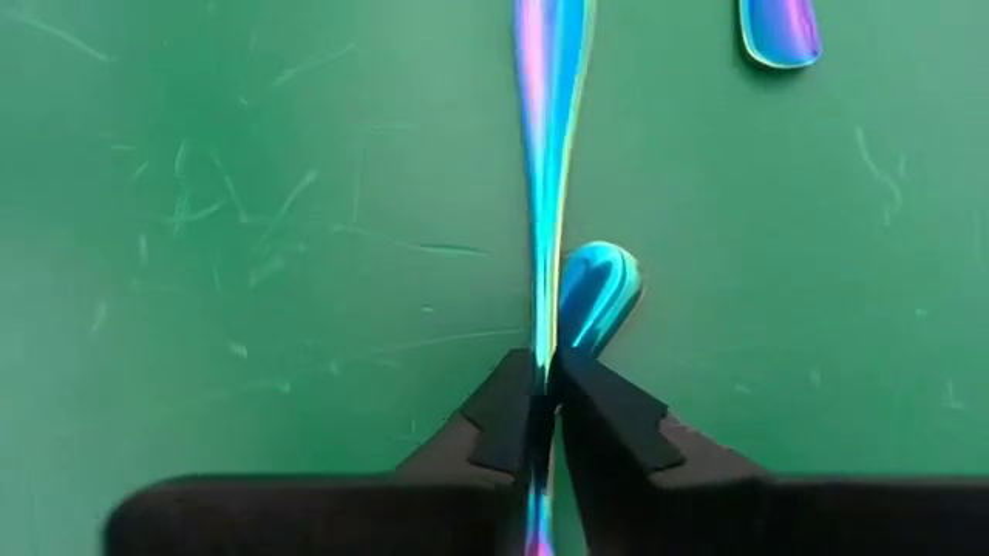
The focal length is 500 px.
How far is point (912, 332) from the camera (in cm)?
10.2
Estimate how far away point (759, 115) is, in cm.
11.0
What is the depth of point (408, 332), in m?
0.102
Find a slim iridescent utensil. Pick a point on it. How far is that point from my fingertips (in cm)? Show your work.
Where the fingertips would meet: at (543, 366), depth ≈ 10.9 cm
Slim iridescent utensil: at (781, 37), depth ≈ 11.0 cm
Ahead = object depth - fingertip depth = 11.0 - 10.9 = 0.1 cm
Right of the fingertips ≈ 5.3 cm
Down from the fingertips ≈ -7.2 cm
Distance = sqrt(ahead^2 + right^2 + down^2) = sqrt(0.1^2 + 5.3^2 + (-7.2)^2) = 8.9 cm
